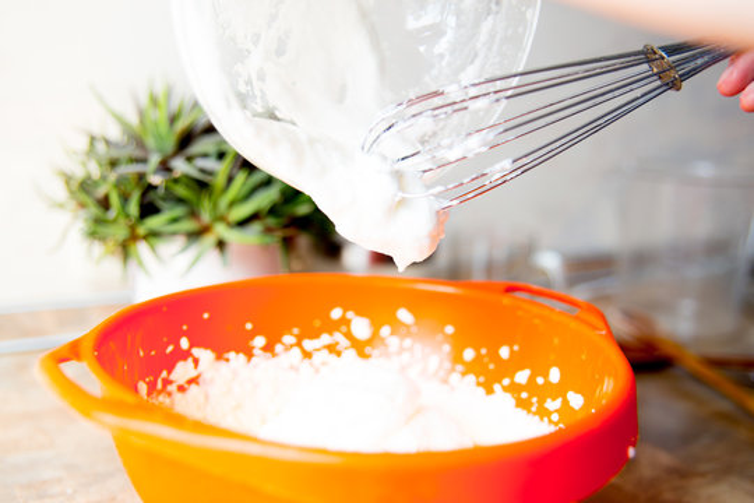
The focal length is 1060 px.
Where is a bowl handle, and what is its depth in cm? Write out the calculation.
Position in the image: (130, 410)
Endpoints: (38, 368), (247, 449)
Apparent size = sqrt((247 - 38)**2 + (449 - 368)**2) = 224 px
Actual size ~ 8.5 cm
Depth = focal length * actual size / apparent size = 1060 * 8.5 / 224 = 40.2 cm
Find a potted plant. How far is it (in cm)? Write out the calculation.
Position in the image: (185, 200)
Endpoints: (73, 155), (330, 253)
Apparent size = sqrt((330 - 73)**2 + (253 - 155)**2) = 275 px
Actual size ~ 16.9 cm
Depth = focal length * actual size / apparent size = 1060 * 16.9 / 275 = 65.1 cm
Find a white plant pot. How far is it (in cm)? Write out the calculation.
Position in the image: (201, 271)
Endpoints: (131, 277), (279, 257)
Apparent size = sqrt((279 - 131)**2 + (277 - 257)**2) = 149 px
Actual size ~ 9.3 cm
Depth = focal length * actual size / apparent size = 1060 * 9.3 / 149 = 66.2 cm
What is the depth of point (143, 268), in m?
0.655
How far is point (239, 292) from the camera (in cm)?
55.5
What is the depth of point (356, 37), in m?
0.534
